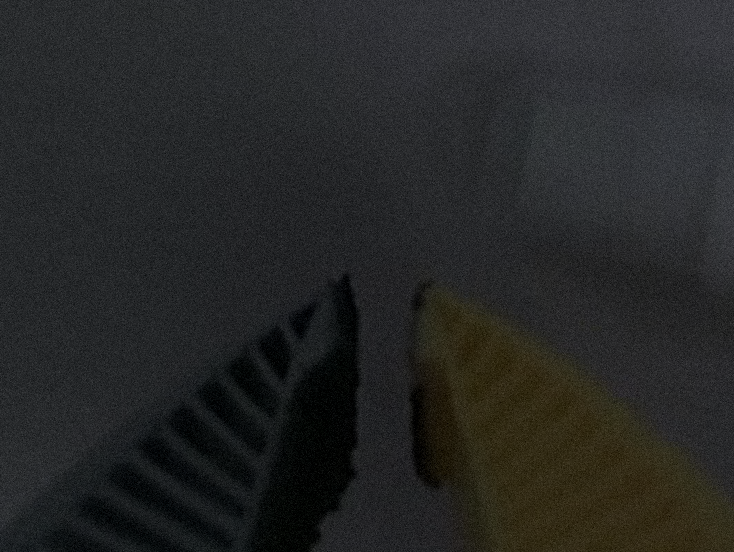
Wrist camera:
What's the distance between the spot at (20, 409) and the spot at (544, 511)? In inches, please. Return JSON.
{"estimate_in": 4.4}
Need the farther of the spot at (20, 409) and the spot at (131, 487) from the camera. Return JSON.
{"estimate": "spot at (20, 409)"}
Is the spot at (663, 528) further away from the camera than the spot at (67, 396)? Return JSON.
{"estimate": false}
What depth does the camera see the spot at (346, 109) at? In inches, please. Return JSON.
{"estimate_in": 6.2}
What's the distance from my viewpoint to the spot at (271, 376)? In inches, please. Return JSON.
{"estimate_in": 4.7}
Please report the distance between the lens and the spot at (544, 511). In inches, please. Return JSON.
{"estimate_in": 4.1}
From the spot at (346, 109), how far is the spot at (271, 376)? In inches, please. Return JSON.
{"estimate_in": 2.0}
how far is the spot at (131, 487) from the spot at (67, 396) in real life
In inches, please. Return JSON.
{"estimate_in": 3.5}
